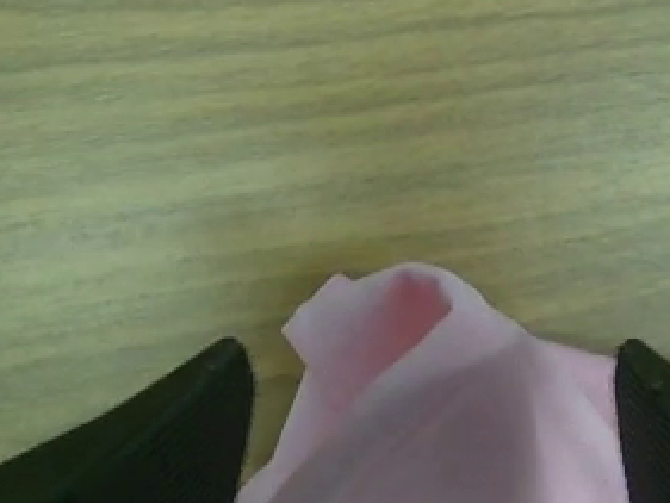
Point (20, 182) lies at roughly 19.6 centimetres from the camera.
Relative to the camera, point (551, 458) sits at a depth of 19.8 centimetres.
The distance between the lens and point (67, 408) is 20.0 centimetres.
The straight-line distance between point (118, 275) and point (249, 458) is 4.6 centimetres.
Point (118, 275) lies at roughly 19.7 centimetres from the camera.
The distance from the camera to point (5, 208) is 19.7 centimetres.
Point (249, 458) appears at a camera distance of 20.0 centimetres.
